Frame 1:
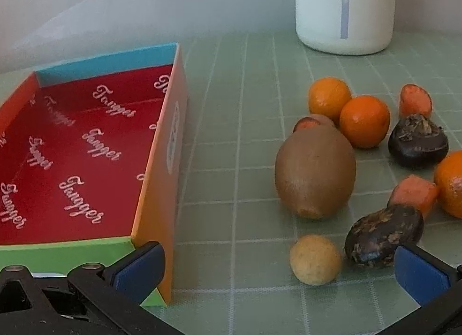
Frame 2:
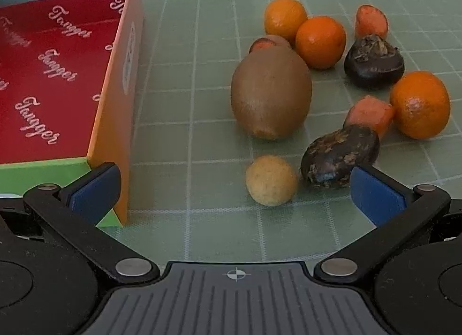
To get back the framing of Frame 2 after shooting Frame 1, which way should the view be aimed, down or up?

Down.

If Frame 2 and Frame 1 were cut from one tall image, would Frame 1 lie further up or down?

Up.

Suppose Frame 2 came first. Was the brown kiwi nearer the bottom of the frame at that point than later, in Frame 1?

No.

